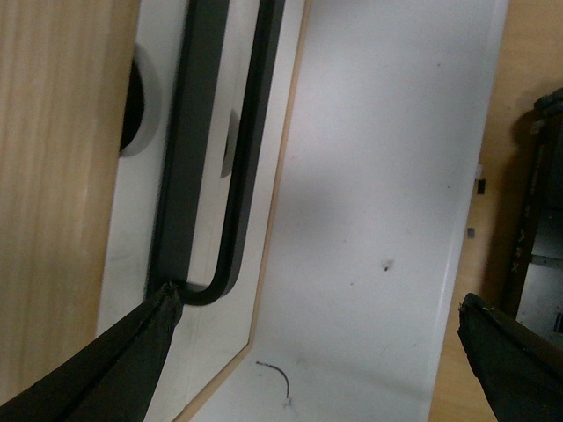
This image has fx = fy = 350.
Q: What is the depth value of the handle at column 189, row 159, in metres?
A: Around 0.151 metres.
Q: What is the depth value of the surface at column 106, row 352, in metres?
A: Around 0.073 metres.
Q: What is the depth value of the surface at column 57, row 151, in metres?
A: Around 0.107 metres.
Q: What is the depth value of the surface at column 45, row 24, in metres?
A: Around 0.105 metres.
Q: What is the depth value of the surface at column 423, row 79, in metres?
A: Around 0.275 metres.
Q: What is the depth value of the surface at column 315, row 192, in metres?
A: Around 0.304 metres.
